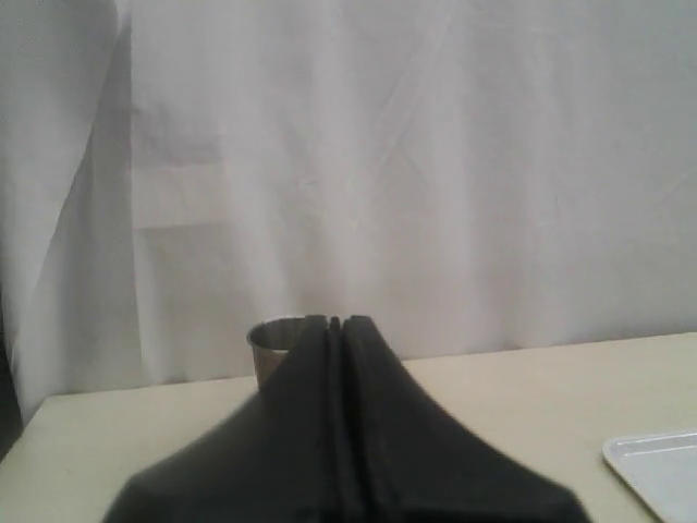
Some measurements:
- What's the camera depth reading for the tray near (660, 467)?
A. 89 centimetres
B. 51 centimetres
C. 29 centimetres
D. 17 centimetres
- B.
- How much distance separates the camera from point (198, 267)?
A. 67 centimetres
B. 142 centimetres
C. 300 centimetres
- A.
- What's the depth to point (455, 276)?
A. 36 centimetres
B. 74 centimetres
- B.
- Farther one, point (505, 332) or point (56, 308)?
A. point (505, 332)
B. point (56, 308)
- A.
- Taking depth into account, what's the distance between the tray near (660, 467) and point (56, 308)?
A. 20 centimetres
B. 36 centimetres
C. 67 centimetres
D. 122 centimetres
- C.
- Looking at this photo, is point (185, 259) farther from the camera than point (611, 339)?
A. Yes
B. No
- B.
